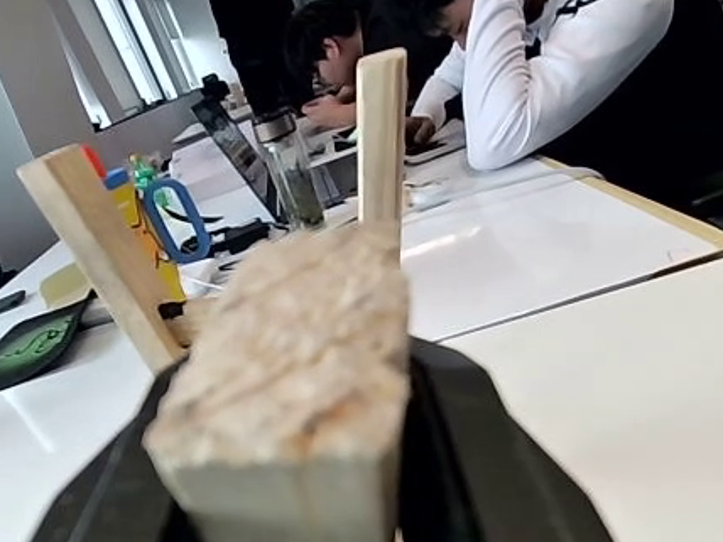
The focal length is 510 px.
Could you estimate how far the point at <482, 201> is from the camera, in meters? 0.711
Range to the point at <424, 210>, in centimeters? 75.1
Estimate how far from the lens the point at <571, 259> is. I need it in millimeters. 503
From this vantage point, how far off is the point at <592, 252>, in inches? 19.8
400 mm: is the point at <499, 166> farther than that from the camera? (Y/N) Y.
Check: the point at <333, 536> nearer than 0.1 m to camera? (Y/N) Y.
